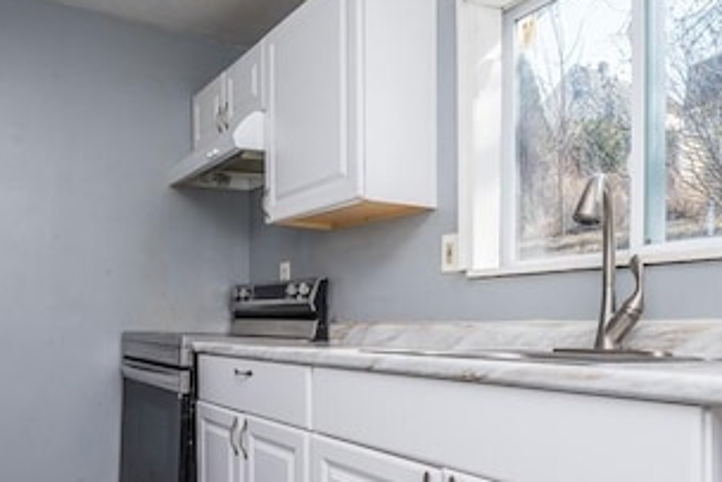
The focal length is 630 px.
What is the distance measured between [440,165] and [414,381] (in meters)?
0.99

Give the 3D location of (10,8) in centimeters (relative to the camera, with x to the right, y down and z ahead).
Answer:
(-154, -101, 266)

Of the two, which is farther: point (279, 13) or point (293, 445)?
point (279, 13)

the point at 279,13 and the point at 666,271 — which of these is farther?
the point at 279,13

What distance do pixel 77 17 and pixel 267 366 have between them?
2.04 metres

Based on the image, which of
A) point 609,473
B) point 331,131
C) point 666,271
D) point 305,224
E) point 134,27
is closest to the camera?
point 609,473

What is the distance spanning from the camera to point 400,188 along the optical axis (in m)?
2.05

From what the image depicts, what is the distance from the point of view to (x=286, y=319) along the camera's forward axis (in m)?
2.59

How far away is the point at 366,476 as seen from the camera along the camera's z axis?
1.36m

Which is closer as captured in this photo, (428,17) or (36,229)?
(428,17)

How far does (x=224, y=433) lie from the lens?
194cm

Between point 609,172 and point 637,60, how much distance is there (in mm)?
272

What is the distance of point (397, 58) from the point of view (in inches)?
81.9

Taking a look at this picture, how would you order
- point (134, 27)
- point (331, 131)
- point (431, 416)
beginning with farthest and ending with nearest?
point (134, 27) → point (331, 131) → point (431, 416)

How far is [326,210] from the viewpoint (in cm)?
215

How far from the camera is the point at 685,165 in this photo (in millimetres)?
1653

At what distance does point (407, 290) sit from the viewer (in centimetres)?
219

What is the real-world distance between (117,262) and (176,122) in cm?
76

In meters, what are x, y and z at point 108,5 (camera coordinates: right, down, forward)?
(-1.17, -1.05, 2.85)

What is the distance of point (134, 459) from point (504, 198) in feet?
5.94

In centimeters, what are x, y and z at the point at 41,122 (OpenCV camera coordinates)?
(-142, -52, 266)

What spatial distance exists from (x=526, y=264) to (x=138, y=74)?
6.84ft

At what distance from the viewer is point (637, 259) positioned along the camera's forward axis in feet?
4.85
